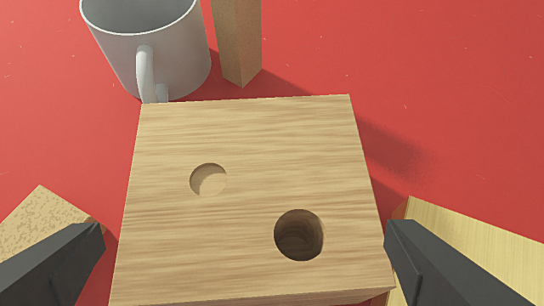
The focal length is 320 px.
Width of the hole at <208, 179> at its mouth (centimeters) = 1.8
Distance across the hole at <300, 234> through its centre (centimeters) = 2.3
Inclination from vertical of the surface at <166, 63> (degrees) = 0
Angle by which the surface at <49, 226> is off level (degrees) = 0
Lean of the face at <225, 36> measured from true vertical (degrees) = 0
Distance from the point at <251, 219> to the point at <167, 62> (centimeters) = 14.0
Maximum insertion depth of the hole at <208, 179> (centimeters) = 0.3
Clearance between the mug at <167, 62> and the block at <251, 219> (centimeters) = 1.6
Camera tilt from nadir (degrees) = 30
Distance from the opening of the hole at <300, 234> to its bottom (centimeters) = 4.5
